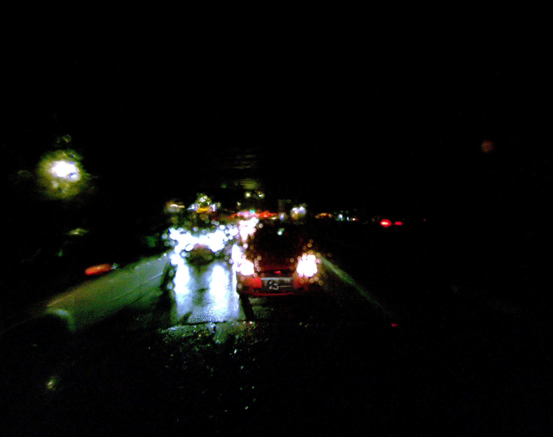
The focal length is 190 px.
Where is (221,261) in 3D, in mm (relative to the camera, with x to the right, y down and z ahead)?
(-2285, 1676, 7964)

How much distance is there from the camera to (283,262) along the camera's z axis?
12.3 ft

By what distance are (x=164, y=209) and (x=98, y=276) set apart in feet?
68.4

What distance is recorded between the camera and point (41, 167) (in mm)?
9888

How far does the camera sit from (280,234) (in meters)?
5.13

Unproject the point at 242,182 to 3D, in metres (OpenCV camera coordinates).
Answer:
(-3.33, -3.60, 18.62)

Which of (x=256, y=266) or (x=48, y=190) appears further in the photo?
(x=48, y=190)

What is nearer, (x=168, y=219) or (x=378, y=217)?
(x=168, y=219)

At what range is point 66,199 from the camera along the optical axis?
11.1 meters

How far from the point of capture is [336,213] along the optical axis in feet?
210

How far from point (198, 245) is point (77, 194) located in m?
9.82

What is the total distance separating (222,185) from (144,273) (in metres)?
17.4

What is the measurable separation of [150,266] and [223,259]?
480cm

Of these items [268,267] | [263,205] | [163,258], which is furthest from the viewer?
[263,205]

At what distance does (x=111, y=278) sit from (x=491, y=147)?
5.65m

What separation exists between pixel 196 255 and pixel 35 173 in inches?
376

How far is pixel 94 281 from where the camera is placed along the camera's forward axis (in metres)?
2.40

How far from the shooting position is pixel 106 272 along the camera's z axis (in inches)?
100

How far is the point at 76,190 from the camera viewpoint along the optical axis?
11.7 metres

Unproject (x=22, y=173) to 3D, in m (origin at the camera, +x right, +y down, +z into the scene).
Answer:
(-12.00, -2.21, 9.12)

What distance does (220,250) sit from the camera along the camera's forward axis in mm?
8376

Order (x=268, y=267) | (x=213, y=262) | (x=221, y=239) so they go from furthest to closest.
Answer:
1. (x=221, y=239)
2. (x=213, y=262)
3. (x=268, y=267)

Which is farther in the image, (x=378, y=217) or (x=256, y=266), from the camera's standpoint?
(x=378, y=217)
